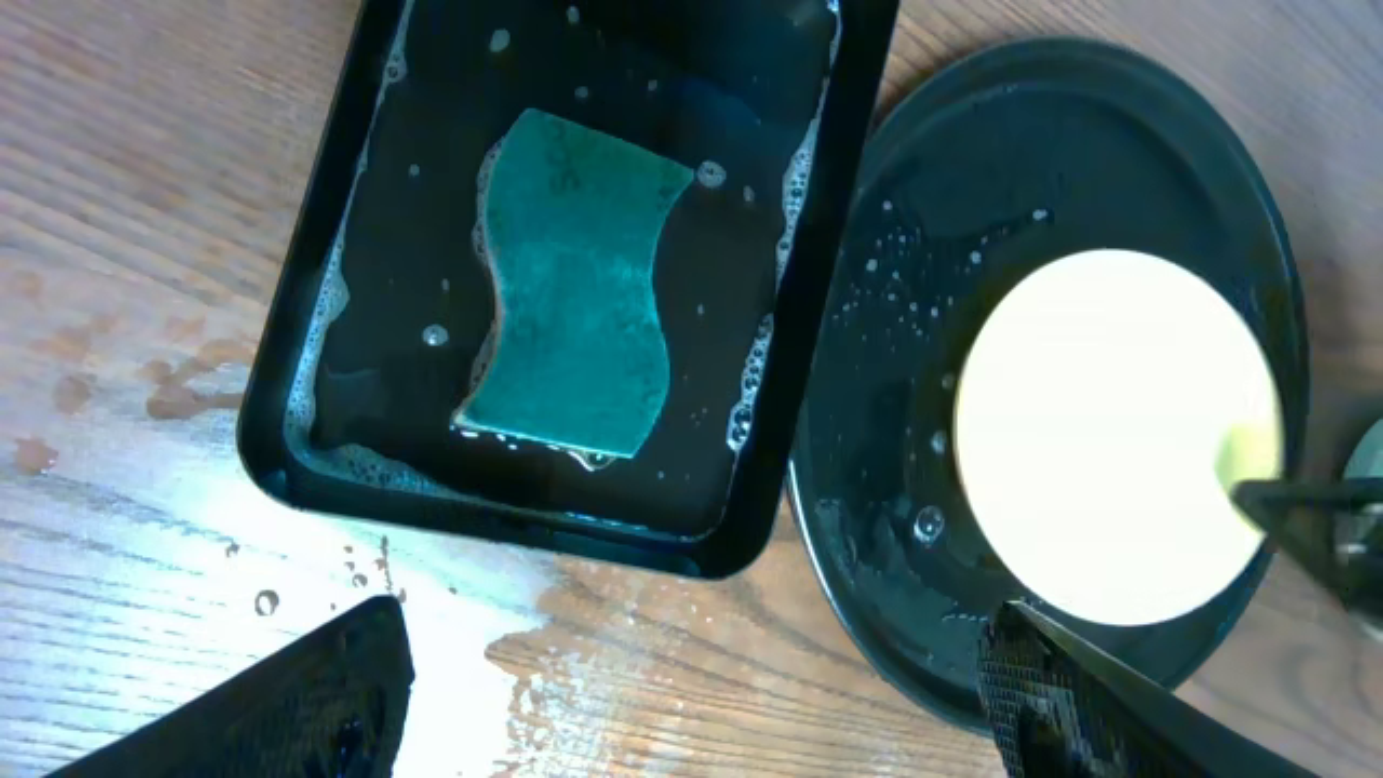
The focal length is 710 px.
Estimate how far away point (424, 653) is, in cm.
27.0
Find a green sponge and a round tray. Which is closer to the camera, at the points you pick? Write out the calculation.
Green sponge: pixel (567, 282), depth ~ 27.7 cm
Round tray: pixel (887, 584), depth ~ 34.2 cm
Comparison: 27.7 < 34.2
Closer to the camera: green sponge
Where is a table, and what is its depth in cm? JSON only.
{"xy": [690, 645], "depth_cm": 31.0}
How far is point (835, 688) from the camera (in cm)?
33.8
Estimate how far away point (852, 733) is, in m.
0.343
